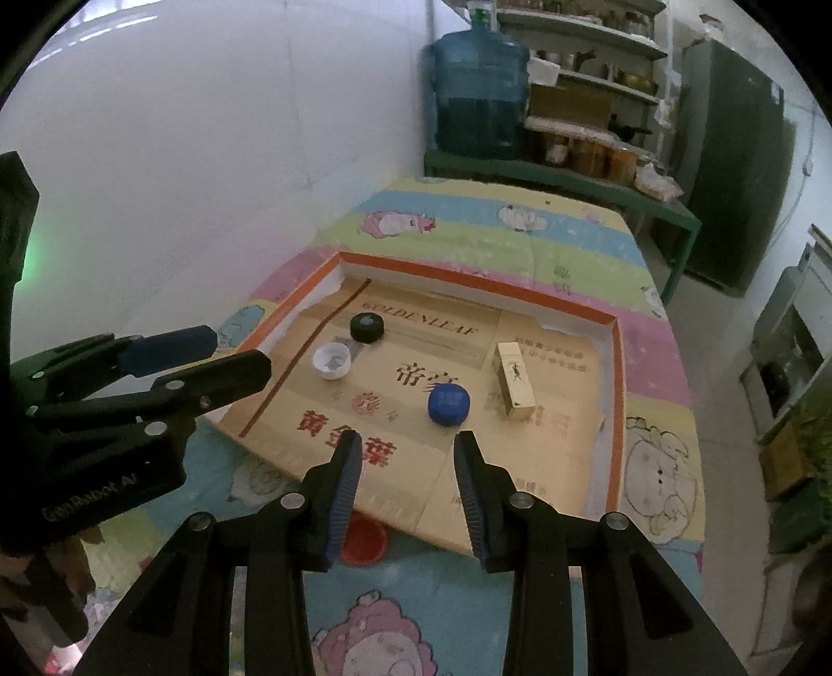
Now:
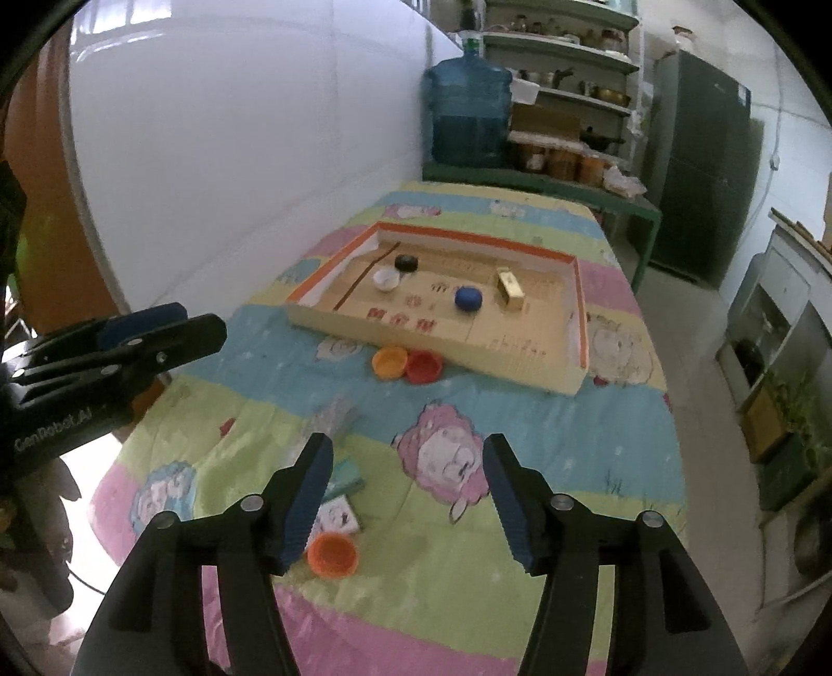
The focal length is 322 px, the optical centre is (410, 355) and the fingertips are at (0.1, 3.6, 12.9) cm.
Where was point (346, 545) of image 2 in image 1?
out of view
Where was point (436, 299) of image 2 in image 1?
[400, 401]
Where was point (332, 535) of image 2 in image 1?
out of view
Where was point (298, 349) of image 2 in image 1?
[213, 472]
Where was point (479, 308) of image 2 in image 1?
[464, 420]
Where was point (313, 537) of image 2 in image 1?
out of view
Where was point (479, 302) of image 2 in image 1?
[465, 411]
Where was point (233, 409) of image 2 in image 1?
[149, 545]
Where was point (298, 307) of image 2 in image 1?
[205, 417]
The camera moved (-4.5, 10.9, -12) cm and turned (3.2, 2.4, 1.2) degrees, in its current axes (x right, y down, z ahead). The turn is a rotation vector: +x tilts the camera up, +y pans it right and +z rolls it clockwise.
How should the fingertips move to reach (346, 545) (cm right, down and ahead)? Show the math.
Same point in image 1: out of view, so can't triangulate
Depth by eye ≈ 16.5 cm
Right of the camera ≈ -3.8 cm
Down from the camera ≈ 11.3 cm
From the fingertips = (right, down, depth) - fingertips = (-3.8, 11.3, 16.5) - (0.1, 3.6, 12.9) = (-3.9, 7.7, 3.6) cm
Would the fingertips close on that exact spot? no
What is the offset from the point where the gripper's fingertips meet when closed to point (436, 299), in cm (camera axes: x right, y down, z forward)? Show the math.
Same point in image 1: (400, 401)
Lens distortion: small
With the camera's turn undone = (400, 401) rotated by (-3.2, -2.4, -1.2) degrees = (387, 420)
Shift in y = 420 - 299 = 121 px
Pixels from centre = 420 - 355 = 65 px
Depth = (focal length · move down - pixels from centre · move ahead) / shift = (322 · 10.9 - 65 · (-12)) / 121 = (3509.8 - (-780)) / 121 = 4289.8 / 121 = 35.5 cm
Right of the camera = (x - centre x) · depth / focal length = (436 - 410) · 35.5 / 322 = 2.9 cm
Down from the camera = (y - centre y) · depth / focal length = (299 - 355) · 35.5 / 322 = -6.2 cm
From the fingertips = (right, down, depth) - fingertips = (2.9, -6.2, 35.5) - (0.1, 3.6, 12.9) = (2.8, -9.8, 22.6) cm
Would the fingertips close on that exact spot? no
